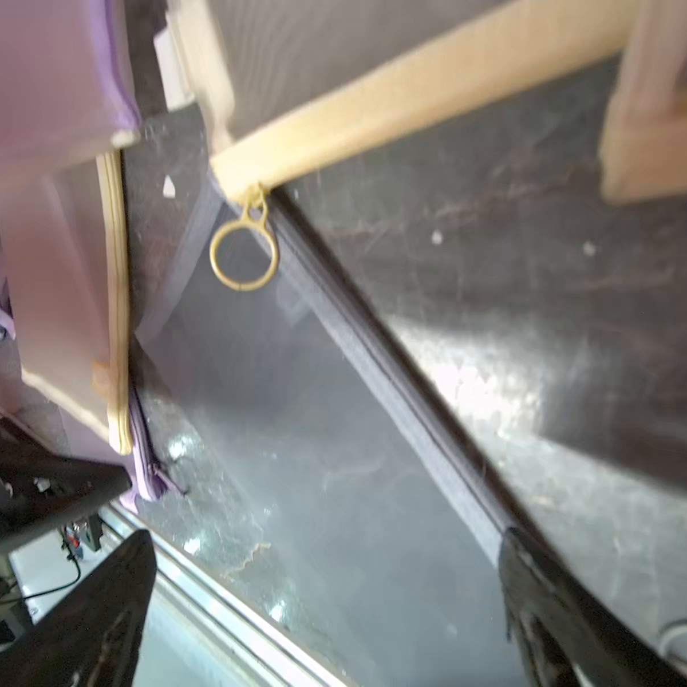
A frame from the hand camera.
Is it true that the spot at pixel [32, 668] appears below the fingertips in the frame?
Yes.

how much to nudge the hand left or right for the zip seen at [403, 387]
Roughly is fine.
28 mm to the right or so.

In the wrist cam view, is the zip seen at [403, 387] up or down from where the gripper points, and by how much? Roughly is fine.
Target offset 11 mm up.

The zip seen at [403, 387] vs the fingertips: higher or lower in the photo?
In the photo, the zip seen at [403, 387] appears higher than the fingertips.

